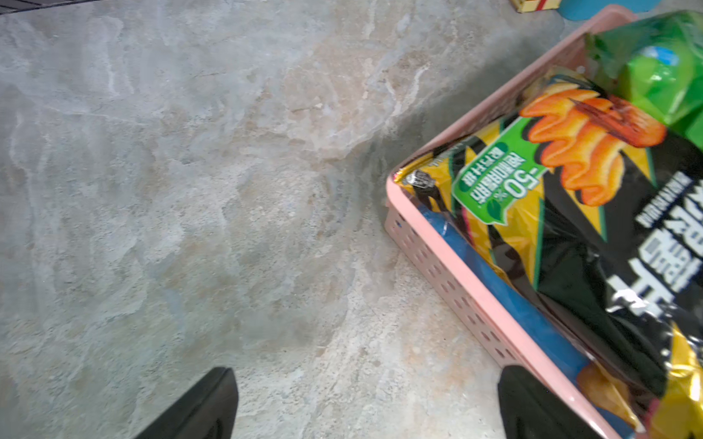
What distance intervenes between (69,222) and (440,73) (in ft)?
1.290

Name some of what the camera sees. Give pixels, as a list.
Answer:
- blue bag (508, 303)

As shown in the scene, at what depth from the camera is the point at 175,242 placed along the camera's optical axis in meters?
0.252

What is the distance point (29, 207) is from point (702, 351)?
1.525 ft

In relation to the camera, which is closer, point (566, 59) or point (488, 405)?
point (488, 405)

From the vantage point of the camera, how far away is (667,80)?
183mm

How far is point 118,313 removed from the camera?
230 millimetres

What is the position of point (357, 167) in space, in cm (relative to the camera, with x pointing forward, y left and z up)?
(28.9, -0.7, 4.8)

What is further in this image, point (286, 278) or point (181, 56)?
point (181, 56)

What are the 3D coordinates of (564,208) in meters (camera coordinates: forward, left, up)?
(0.164, -0.127, 0.006)

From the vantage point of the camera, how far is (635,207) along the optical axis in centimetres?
15.5

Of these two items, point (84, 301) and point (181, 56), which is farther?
point (181, 56)

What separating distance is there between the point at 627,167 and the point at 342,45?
0.306 m

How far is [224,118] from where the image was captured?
0.299m

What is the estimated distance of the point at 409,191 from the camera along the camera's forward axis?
0.656ft

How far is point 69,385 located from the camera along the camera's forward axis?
212mm

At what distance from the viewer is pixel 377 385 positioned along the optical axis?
0.222m

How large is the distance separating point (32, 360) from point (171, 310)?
3.60 inches
